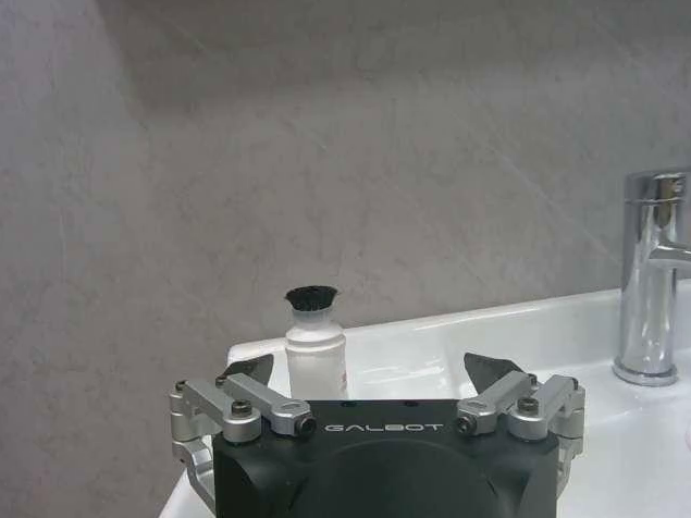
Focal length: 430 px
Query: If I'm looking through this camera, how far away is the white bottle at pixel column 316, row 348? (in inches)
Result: 10.1 inches
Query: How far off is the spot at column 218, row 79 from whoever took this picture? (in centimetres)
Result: 40.0 centimetres
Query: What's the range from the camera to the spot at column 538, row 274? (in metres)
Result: 0.438 metres
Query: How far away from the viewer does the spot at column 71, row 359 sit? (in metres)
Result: 0.429 metres
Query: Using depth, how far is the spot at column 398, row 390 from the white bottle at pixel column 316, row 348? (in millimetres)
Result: 162 millimetres
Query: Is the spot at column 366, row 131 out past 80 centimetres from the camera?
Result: no
